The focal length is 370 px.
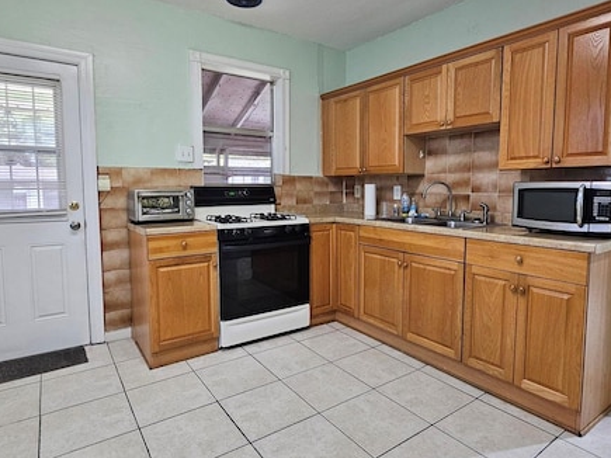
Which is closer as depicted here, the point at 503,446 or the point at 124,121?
the point at 503,446

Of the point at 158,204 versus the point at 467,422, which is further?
the point at 158,204

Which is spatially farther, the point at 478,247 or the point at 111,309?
the point at 111,309

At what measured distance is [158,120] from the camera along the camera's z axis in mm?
2901

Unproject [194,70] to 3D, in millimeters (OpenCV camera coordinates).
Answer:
(-924, -1314, 3009)

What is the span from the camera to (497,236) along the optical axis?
2.07 meters

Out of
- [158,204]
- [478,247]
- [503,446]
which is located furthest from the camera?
[158,204]

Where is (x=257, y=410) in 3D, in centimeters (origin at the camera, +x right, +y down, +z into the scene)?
(-26, 97, 202)

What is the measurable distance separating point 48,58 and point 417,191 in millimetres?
2994

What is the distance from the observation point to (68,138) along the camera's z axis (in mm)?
2573

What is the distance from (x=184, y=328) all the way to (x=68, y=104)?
5.84 feet

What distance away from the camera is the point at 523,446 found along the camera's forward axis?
5.84 feet

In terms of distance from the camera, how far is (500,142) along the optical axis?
7.68 feet

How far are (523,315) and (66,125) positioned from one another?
10.3 feet

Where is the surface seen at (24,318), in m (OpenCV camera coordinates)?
(-1.95, 0.61, 2.55)

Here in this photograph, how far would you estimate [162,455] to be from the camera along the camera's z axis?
1.68 metres

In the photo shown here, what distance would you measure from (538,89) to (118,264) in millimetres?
3078

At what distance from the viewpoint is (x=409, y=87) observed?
2.91 meters

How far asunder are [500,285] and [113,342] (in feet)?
9.02

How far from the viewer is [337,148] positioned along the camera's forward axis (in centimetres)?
364

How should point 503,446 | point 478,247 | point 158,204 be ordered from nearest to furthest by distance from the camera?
point 503,446, point 478,247, point 158,204

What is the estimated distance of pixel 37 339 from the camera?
261 centimetres

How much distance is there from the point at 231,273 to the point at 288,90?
192 centimetres
